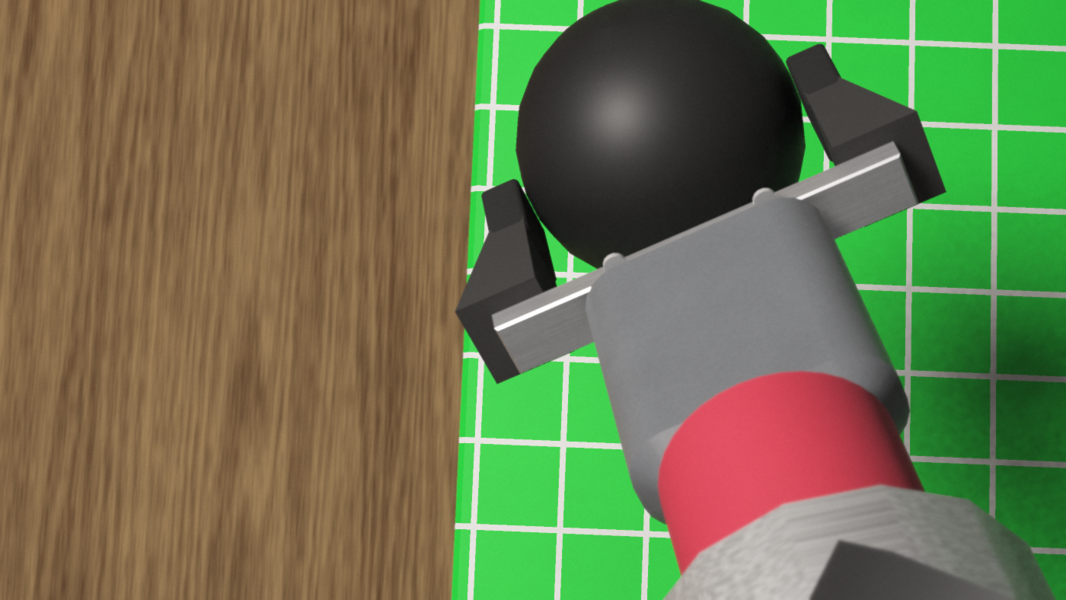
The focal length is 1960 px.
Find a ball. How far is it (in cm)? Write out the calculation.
Position in the image: (654, 125)
Edge pixels: (520, 172), (781, 58)
Apparent size = √((781 − 520)² + (172 − 58)²) = 285 px
Actual size ≈ 6.5 cm
Depth = focal length × actual size ÷ apparent size = 1960 × 6.5 ÷ 285 = 44.7 cm
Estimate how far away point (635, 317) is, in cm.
39.1
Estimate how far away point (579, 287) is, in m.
0.416
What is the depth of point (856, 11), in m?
0.676
